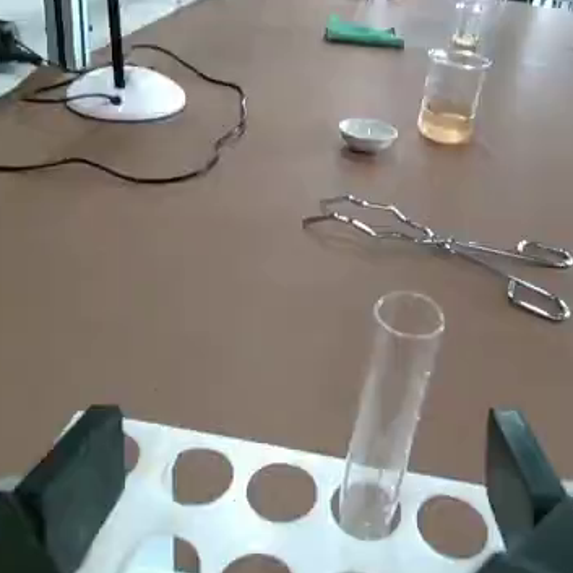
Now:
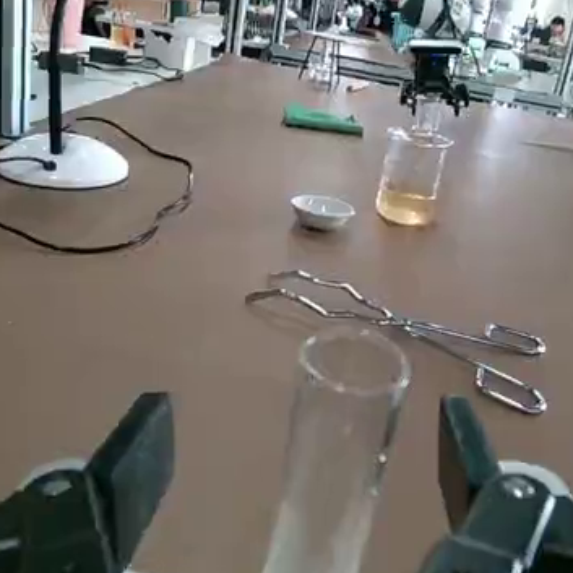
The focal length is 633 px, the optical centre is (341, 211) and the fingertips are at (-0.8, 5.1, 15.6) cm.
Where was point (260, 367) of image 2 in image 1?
[319, 285]
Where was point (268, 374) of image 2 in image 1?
[324, 292]
